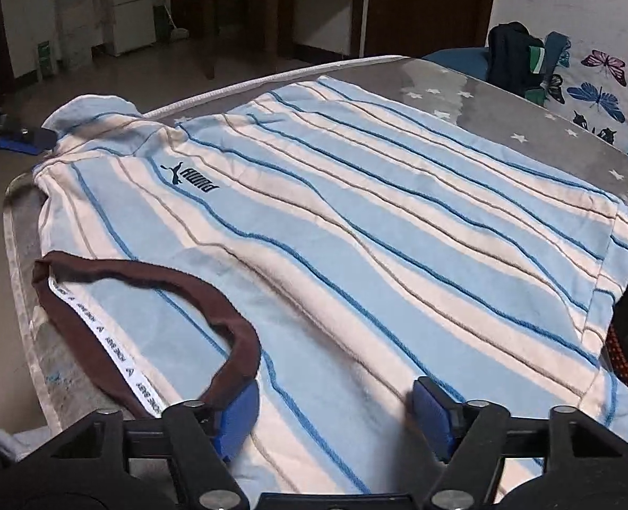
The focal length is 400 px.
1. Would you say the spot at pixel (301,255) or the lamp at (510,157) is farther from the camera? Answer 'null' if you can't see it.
null
2. Guess how far the spot at pixel (485,71) is from the lens. Round it. Write numbers in words.
one hundred twenty-six centimetres
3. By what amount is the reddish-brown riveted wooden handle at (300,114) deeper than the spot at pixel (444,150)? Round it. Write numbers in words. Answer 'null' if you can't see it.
null
4. Locate a dark bag with one point. Answer 'null' if you can't see it.
(512,58)
